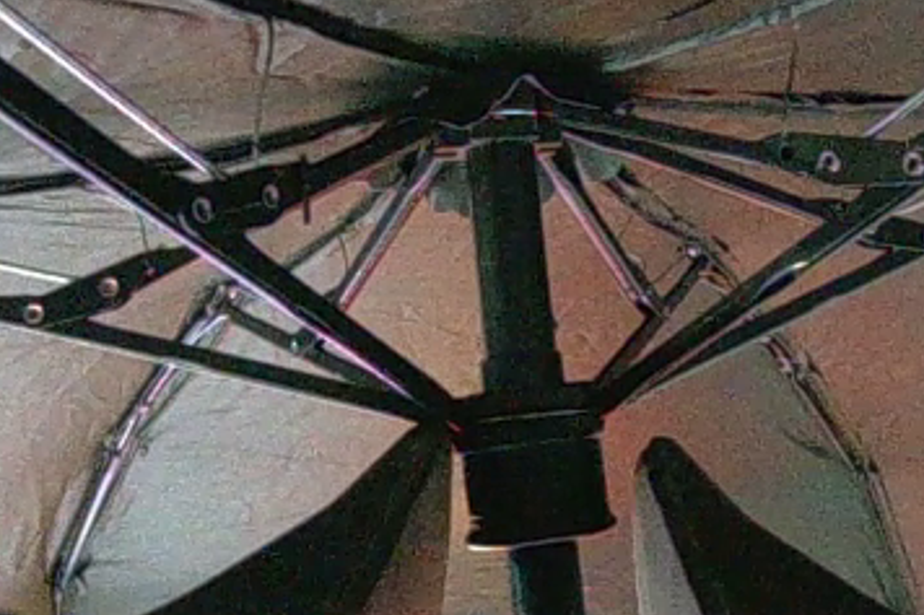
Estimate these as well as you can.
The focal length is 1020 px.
How far should the end effector advance along its axis to be level with the umbrella, in cm?
7.3 cm
